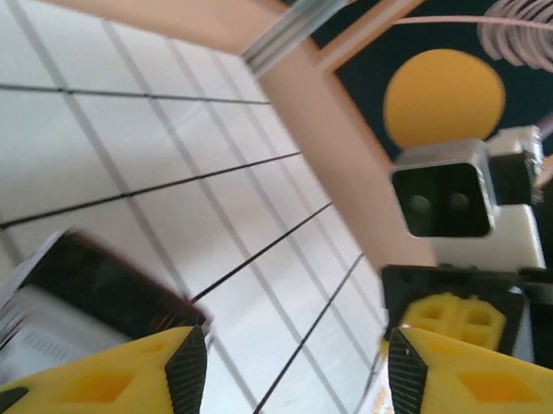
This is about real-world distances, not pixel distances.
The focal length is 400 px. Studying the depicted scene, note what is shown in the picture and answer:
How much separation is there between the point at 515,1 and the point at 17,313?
694 millimetres

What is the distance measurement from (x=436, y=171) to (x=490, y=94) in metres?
0.52

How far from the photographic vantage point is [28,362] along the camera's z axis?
16.5 cm

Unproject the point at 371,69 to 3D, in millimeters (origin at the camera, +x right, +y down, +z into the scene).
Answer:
(162, -236, 663)

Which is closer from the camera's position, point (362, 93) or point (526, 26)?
point (526, 26)

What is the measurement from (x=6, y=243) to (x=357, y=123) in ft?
1.88

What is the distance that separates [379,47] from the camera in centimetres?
65.0

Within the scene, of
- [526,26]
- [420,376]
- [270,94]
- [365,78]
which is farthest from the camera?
[270,94]

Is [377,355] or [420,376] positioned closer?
[420,376]

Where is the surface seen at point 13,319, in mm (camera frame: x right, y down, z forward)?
(-106, 46, 162)

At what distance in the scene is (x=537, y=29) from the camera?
0.55m

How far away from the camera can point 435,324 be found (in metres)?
0.16

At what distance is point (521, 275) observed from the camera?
18.4cm

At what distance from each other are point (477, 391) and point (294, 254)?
41.7 cm

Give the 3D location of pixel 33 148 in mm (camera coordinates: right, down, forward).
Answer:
(-167, -40, 275)

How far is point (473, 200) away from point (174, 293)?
157mm

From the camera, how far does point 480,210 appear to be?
0.572 ft

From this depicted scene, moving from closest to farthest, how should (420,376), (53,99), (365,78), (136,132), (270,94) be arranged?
1. (420,376)
2. (53,99)
3. (136,132)
4. (365,78)
5. (270,94)

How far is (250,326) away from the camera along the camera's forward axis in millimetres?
356

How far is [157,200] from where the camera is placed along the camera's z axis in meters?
0.35

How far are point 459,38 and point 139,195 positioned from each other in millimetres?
543

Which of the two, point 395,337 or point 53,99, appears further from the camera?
point 53,99

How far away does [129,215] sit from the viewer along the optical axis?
0.31m
